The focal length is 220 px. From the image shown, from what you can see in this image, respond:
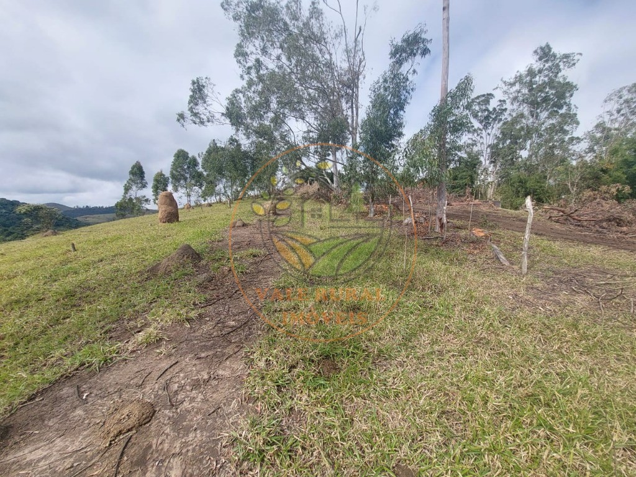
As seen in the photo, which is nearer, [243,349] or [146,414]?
[146,414]

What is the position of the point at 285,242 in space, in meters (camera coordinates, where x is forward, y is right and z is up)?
(4.11, -0.61, -0.08)

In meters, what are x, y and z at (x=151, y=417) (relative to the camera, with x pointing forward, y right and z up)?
(1.43, -1.09, -1.17)

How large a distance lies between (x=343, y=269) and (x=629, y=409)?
9.34ft

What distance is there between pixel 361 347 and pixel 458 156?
645 cm

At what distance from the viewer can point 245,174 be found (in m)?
13.1

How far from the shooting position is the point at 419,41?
7.73 metres

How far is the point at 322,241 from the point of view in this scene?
4133mm

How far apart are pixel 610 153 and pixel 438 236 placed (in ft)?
47.4

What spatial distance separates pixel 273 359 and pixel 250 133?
13.1m

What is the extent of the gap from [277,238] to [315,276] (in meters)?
1.25

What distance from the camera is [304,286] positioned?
3.23m

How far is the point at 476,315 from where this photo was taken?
8.35ft

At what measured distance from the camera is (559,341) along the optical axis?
211 cm

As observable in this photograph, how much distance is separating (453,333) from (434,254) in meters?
2.64

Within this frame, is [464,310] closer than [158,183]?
Yes

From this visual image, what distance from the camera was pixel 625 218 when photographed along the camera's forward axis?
7266mm

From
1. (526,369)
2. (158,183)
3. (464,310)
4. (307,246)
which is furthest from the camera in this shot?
(158,183)

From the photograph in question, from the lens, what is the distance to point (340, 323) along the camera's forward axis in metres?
2.42

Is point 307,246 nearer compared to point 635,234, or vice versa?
point 307,246

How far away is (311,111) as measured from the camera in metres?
12.8

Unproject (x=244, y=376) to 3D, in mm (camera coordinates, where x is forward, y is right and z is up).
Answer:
(1766, -596, -1114)

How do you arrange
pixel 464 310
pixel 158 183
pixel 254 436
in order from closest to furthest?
pixel 254 436, pixel 464 310, pixel 158 183
